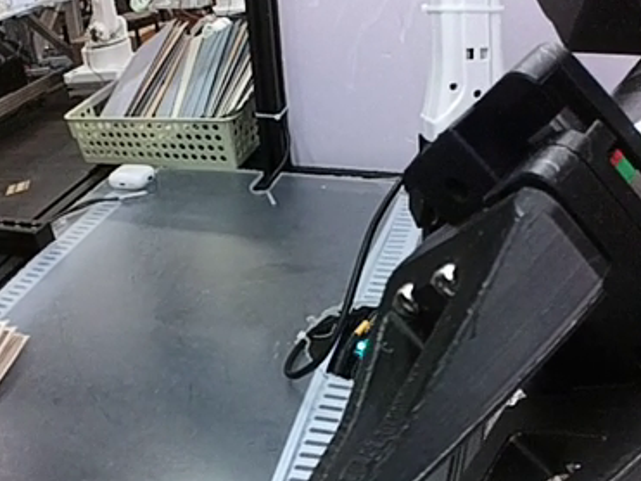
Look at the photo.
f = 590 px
<question>Which is the far one, the spot at [69, 56] or the spot at [507, 440]?</question>
<answer>I think the spot at [69, 56].</answer>
<question>The spot at [90, 298] and the spot at [315, 386]: which is further from the camera?</question>
<answer>The spot at [90, 298] is farther.</answer>
<question>At what distance from the camera does the spot at [16, 339] appear?</question>
<answer>It's roughly 19.0 inches from the lens.</answer>
<question>Let me know the depth of the spot at [125, 473].</question>
<answer>It's 14.5 inches away.</answer>
<question>Determine whether the spot at [519, 476] is positioned at a distance of less than 3.3 inches from the camera. Return a boolean.</question>
<answer>False</answer>
<question>what's the real distance the spot at [125, 473] to the spot at [519, 476]</question>
<answer>My estimate is 12.5 inches.</answer>
